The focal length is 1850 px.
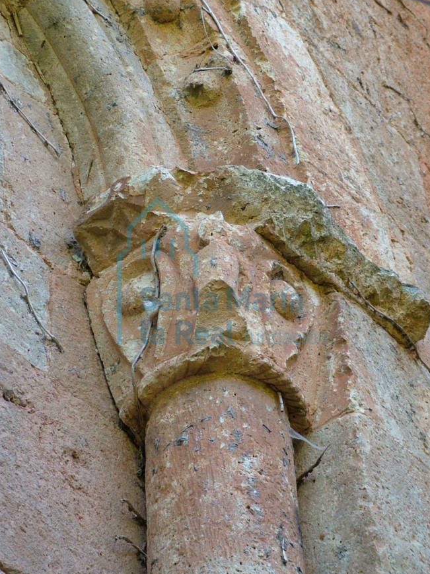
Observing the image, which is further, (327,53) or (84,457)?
(327,53)

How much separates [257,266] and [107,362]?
469 mm

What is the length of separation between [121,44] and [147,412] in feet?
6.78

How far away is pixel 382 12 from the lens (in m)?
9.06

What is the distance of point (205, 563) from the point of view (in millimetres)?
3624

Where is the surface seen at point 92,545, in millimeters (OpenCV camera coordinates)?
(-255, 540, 3881)

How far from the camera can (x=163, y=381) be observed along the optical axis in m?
4.22

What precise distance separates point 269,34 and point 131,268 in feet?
6.64

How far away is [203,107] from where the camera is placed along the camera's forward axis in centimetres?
592

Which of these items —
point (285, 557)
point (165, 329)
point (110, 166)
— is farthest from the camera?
point (110, 166)

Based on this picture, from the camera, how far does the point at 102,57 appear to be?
5.73 m

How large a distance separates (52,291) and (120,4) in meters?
1.91

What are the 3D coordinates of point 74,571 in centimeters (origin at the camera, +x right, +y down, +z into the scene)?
(-28, 57, 373)

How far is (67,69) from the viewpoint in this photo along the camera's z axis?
5766 millimetres

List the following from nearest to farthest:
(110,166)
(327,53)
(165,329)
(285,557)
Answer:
(285,557), (165,329), (110,166), (327,53)

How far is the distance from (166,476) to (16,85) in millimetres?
1929

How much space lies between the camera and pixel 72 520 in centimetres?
388

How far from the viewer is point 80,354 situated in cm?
457

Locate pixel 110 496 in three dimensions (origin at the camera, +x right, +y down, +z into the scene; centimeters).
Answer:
(-23, 47, 415)

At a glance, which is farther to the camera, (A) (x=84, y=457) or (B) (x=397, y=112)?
(B) (x=397, y=112)

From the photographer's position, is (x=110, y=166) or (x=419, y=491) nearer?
(x=419, y=491)

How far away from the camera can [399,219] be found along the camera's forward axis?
262 inches

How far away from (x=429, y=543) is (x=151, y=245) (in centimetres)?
114
